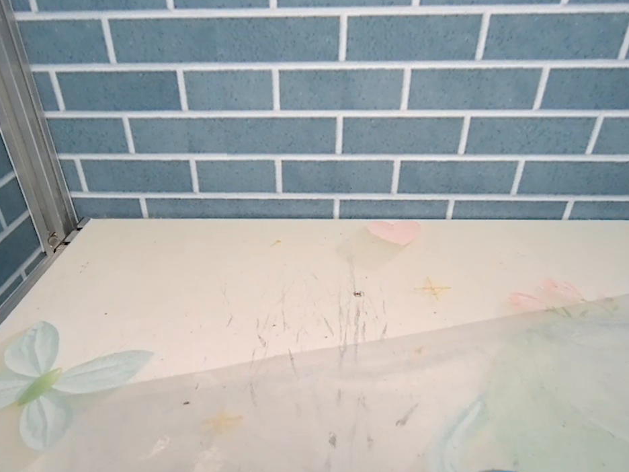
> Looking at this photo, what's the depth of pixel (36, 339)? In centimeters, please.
31.1 cm
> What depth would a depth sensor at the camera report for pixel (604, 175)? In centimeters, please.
46.7 cm
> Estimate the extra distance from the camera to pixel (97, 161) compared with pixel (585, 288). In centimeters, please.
12.1 cm
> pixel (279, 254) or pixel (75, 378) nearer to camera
pixel (75, 378)
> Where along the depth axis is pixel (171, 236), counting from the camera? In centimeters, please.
42.6 cm
